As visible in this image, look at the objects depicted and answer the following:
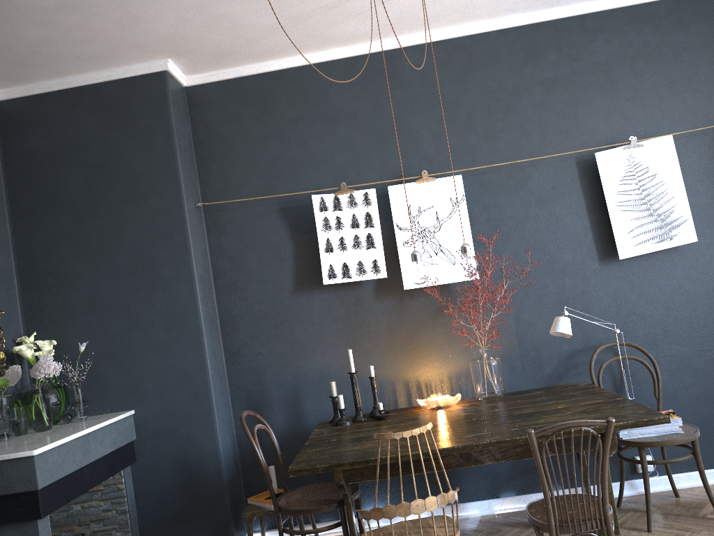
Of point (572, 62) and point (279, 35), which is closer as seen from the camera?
point (279, 35)

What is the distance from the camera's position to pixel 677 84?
3.80m

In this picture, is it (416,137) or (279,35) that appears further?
(416,137)

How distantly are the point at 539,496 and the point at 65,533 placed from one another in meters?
2.78

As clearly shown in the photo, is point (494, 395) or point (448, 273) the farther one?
point (448, 273)

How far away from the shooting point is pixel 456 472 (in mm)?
3802

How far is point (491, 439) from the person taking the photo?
2605 mm

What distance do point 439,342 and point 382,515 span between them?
1538mm

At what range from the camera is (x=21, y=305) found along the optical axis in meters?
3.72

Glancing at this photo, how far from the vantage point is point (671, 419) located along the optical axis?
3244mm

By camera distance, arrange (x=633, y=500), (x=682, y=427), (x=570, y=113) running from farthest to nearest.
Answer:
(x=570, y=113) > (x=633, y=500) > (x=682, y=427)

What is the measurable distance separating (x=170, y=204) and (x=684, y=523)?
3314 millimetres

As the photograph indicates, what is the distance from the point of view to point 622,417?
2.62 m

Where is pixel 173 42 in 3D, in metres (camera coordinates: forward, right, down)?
(3.49, -1.04, -1.33)

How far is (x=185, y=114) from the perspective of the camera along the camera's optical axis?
3965mm

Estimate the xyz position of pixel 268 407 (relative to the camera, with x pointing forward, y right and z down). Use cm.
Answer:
(390, -56, 82)

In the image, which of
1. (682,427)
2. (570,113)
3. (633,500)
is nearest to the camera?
(682,427)

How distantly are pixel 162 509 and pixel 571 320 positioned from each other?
8.83 ft

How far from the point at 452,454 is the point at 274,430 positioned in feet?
4.72

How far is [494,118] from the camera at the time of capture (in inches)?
152

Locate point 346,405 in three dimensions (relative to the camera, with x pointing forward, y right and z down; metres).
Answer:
(3.86, -0.07, 0.79)

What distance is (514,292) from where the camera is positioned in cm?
382

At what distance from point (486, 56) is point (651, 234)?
149 centimetres
